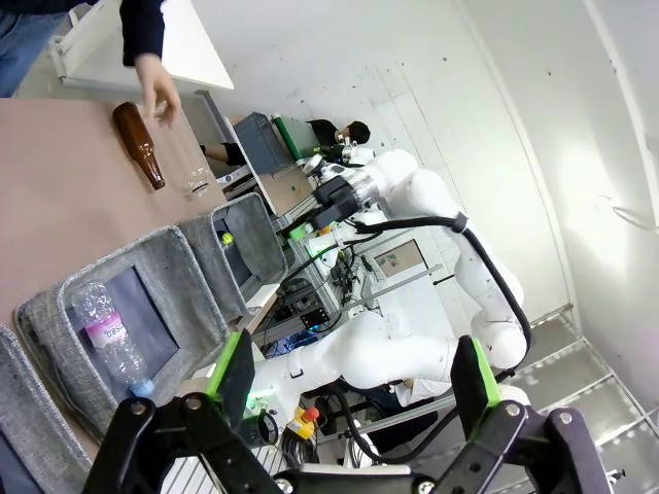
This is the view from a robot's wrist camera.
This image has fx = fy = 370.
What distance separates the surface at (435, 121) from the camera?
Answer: 3.35 metres.
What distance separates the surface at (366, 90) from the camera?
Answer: 3.35 metres.
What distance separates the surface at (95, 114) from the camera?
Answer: 0.60 metres.
